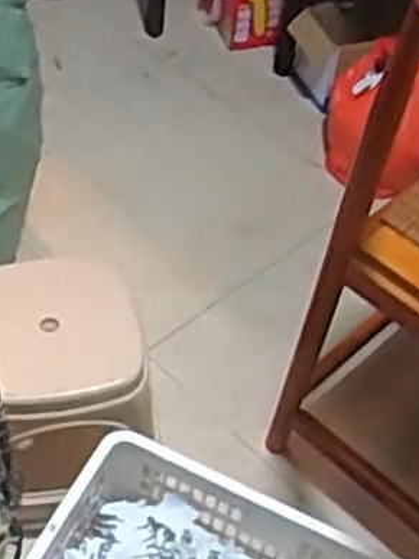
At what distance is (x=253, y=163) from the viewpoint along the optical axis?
5.839 ft

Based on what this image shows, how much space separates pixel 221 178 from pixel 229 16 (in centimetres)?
42.8

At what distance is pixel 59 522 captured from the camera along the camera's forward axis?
99.8 cm

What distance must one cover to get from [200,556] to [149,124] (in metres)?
1.06

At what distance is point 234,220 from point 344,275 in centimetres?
59.6

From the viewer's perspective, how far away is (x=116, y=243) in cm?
153.2

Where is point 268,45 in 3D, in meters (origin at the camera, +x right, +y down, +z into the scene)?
(0.130, -0.524, 2.044)

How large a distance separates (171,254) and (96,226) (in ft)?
0.46

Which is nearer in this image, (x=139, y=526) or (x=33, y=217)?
(x=139, y=526)

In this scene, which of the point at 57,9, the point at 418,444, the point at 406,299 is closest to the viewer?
the point at 406,299

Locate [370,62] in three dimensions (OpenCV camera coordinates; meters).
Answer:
(0.305, -0.411, 1.748)

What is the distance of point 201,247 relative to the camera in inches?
61.99

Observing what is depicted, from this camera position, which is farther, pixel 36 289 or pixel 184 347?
pixel 184 347

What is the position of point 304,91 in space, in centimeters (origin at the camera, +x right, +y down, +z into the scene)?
(19.7, -39.3, 191.7)

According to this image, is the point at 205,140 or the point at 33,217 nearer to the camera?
the point at 33,217

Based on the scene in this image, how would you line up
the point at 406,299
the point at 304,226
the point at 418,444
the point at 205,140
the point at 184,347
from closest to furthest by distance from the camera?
the point at 406,299, the point at 418,444, the point at 184,347, the point at 304,226, the point at 205,140

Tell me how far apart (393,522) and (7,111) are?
80.8 cm

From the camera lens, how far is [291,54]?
75.39 inches

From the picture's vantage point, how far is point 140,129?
74.43 inches

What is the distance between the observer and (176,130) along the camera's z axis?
184.6cm

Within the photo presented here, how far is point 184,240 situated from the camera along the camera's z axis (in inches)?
62.30

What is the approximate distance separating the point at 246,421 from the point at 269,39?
104.8 cm

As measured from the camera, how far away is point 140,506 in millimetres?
1113
